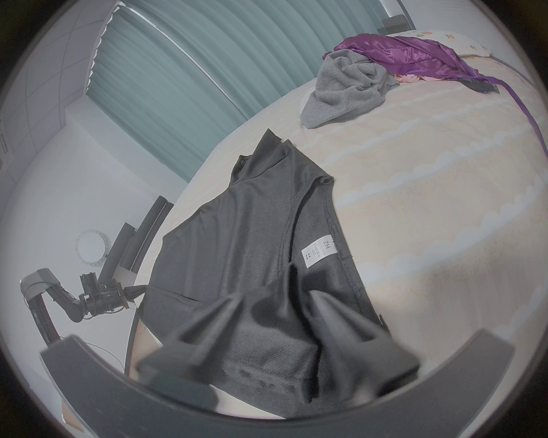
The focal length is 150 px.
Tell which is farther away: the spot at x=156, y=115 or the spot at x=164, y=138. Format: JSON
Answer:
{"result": "spot at x=164, y=138"}
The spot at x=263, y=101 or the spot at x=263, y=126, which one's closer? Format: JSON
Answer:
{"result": "spot at x=263, y=126"}
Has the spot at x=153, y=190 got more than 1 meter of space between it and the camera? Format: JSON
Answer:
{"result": true}
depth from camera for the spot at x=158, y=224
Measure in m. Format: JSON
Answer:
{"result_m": 1.82}
